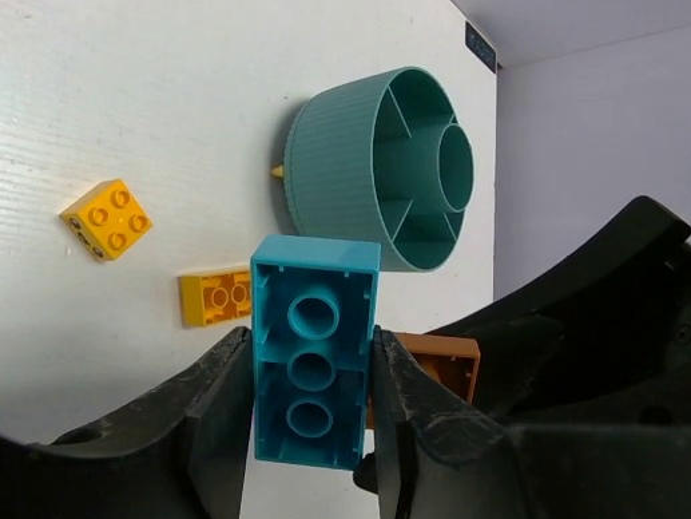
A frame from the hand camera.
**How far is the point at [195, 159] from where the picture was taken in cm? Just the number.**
33.9

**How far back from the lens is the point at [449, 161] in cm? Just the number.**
40.9

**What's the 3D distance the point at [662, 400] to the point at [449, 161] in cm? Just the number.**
29.7

